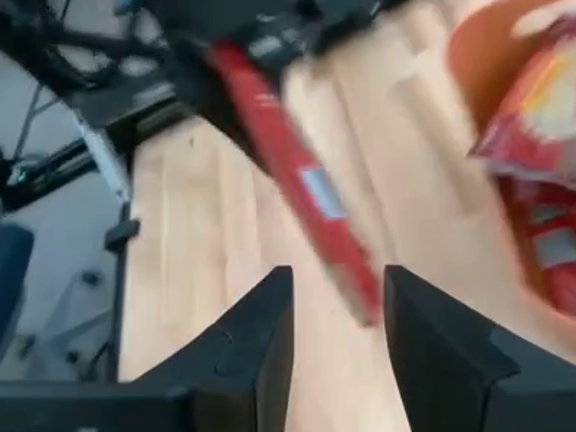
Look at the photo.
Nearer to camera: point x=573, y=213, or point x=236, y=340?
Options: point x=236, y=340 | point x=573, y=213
point x=236, y=340

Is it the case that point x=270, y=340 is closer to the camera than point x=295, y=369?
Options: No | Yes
Yes

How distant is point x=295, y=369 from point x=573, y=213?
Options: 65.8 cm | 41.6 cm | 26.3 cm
26.3 cm

